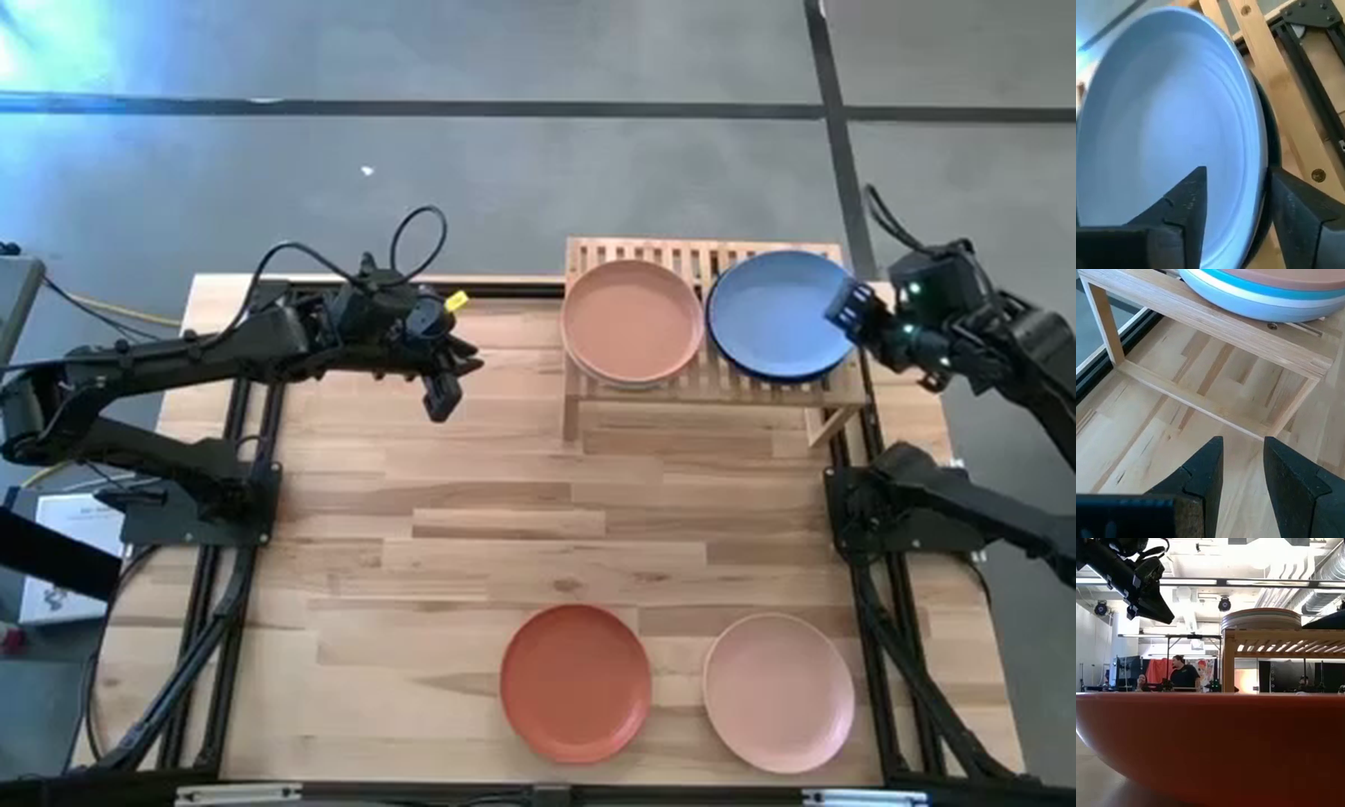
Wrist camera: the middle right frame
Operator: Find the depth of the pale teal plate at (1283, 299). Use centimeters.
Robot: approx. 16.8 cm
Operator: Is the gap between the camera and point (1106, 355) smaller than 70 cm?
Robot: yes
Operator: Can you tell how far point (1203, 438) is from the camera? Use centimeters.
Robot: approx. 32.1 cm
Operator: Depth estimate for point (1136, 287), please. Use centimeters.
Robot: approx. 22.1 cm
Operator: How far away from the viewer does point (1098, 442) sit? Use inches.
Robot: approx. 12.1 in
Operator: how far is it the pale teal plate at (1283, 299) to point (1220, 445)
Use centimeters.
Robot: approx. 12.6 cm
